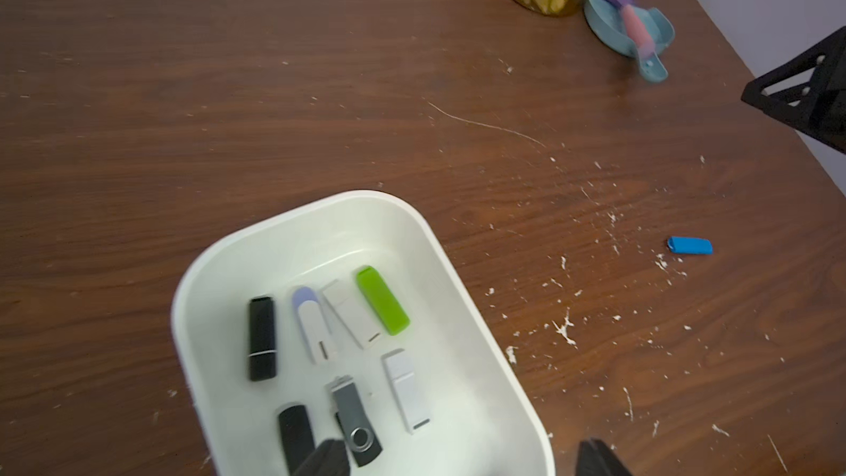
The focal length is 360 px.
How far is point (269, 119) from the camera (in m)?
0.34
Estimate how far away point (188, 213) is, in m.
0.29
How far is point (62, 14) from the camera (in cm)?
33.9
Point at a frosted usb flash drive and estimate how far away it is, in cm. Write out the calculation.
Location: (339, 295)
Opposite edges: (331, 282), (374, 342)
Span in pixels = √((374 - 331)² + (342 - 282)²) = 74 px
Physical span ≈ 5.8 cm
Distance = focal length · physical span / span in pixels = 360 · 5.8 / 74 = 28.2 cm
